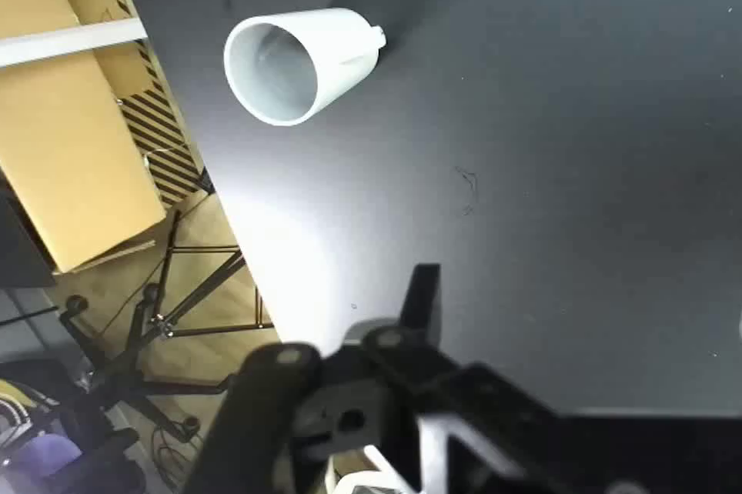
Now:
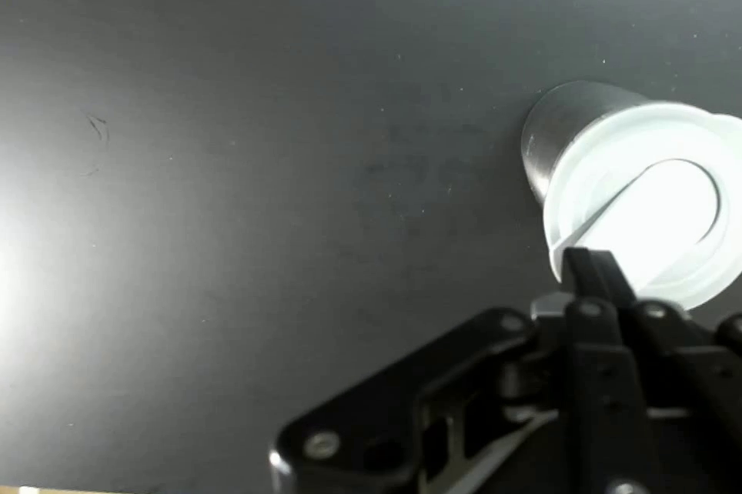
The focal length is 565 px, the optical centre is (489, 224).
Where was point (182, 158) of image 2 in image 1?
[536, 190]
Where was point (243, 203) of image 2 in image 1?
[588, 217]
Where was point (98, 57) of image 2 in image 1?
[464, 124]
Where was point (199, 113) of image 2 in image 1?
[546, 153]
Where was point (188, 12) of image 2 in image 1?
[531, 76]
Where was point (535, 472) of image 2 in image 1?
on the gripper
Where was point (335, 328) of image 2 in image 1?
[673, 305]
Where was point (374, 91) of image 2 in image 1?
[699, 109]
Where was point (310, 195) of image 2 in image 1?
[645, 203]
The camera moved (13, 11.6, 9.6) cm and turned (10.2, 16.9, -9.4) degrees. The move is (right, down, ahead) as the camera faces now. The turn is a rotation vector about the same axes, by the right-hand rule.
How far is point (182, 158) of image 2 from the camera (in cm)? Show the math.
Same point in image 1: (536, 190)
Lens distortion: small
Corrected for the turn = (536, 190) rotated by (-10.2, -16.9, 9.4) degrees = (364, 286)
Shift in x = 364 - 182 = 182 px
Pixels from centre = 364 - 489 = -125 px
Depth = (focal length · move right - pixels from centre · move ahead) / shift = (565 · 13 - (-125) · 9.6) / 182 = (7345 - (-1200)) / 182 = 8545 / 182 = 47.0 cm
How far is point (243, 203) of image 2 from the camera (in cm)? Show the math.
Same point in image 1: (588, 217)
Lens distortion: small
Corrected for the turn = (588, 217) rotated by (-10.2, -16.9, 9.4) degrees = (412, 321)
Shift in x = 412 - 243 = 169 px
Pixels from centre = 412 - 489 = -77 px
Depth = (focal length · move right - pixels from centre · move ahead) / shift = (565 · 13 - (-77) · 9.6) / 169 = (7345 - (-739.2)) / 169 = 8084.2 / 169 = 47.8 cm
